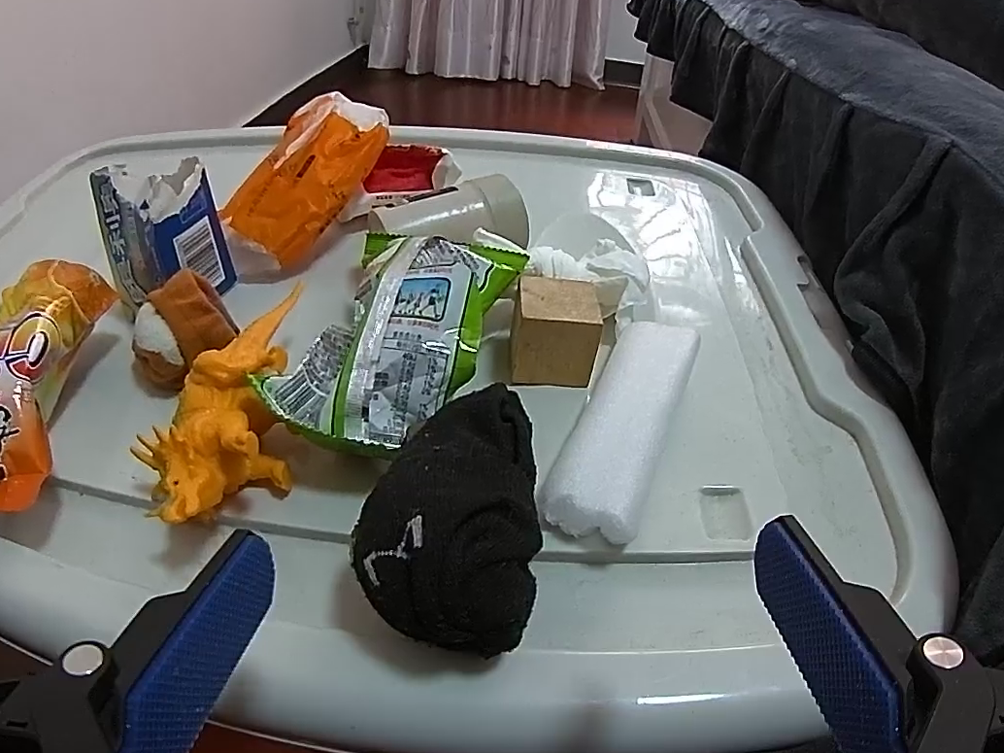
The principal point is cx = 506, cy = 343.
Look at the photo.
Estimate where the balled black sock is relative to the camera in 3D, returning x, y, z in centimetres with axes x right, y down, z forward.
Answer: (-1.7, 4.2, 14.3)
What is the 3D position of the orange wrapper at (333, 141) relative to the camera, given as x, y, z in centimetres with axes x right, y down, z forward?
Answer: (-10.6, -13.1, 32.0)
